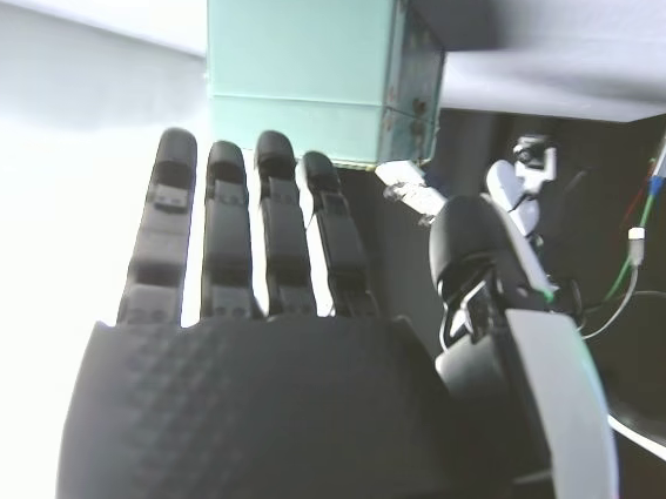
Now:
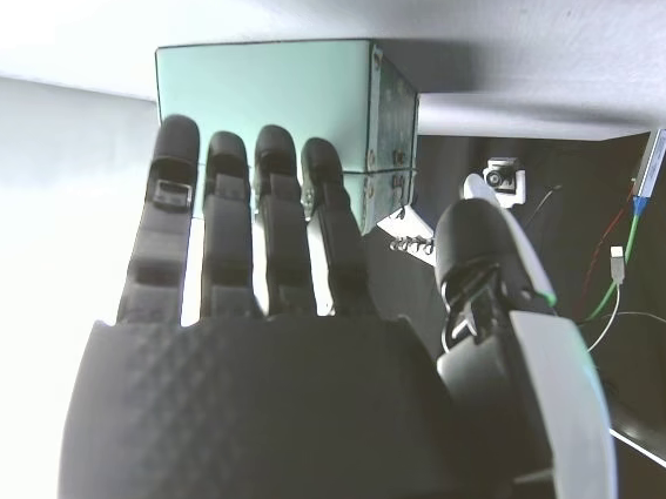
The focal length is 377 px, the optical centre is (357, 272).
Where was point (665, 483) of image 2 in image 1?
[664, 474]
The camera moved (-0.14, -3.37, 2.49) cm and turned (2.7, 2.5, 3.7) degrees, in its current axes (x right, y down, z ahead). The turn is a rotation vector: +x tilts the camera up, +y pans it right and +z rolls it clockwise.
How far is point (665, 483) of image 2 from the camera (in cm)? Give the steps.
Same point in image 1: (664, 474)
Lens distortion: too large to triangulate
Depth ≈ 119.2 cm
